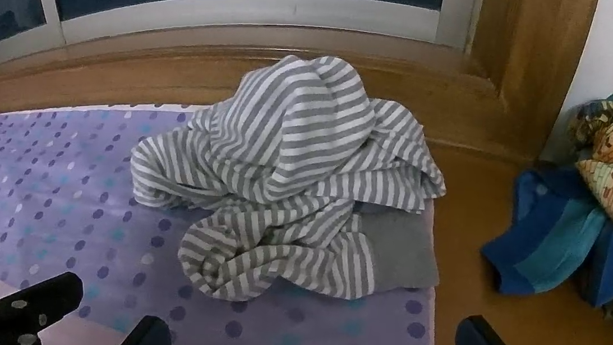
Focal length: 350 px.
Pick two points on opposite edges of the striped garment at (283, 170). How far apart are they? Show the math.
Real span: about 17.7 cm
Edges: (234, 94), (363, 295)
Span in pixels = sqrt((363 - 234)^2 + (295 - 94)^2) = 239 px
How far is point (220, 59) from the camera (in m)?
0.362
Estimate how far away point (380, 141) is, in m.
0.272
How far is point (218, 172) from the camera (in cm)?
25.8
